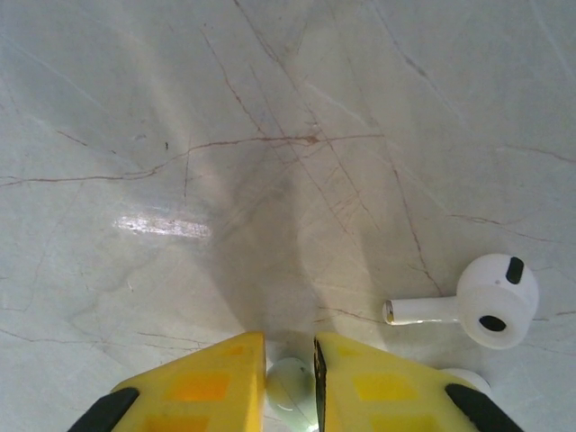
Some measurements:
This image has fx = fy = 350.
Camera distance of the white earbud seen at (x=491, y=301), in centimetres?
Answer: 6.8 centimetres from the camera.
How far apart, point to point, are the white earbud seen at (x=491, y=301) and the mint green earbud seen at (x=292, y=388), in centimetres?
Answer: It comes to 5.3 centimetres.
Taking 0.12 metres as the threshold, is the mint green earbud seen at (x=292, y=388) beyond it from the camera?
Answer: No.
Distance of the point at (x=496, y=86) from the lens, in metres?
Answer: Somewhere near 0.066 metres.
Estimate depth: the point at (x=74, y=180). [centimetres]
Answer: Depth: 8.2 centimetres.
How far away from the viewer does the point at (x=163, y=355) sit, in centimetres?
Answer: 10.6 centimetres or so.
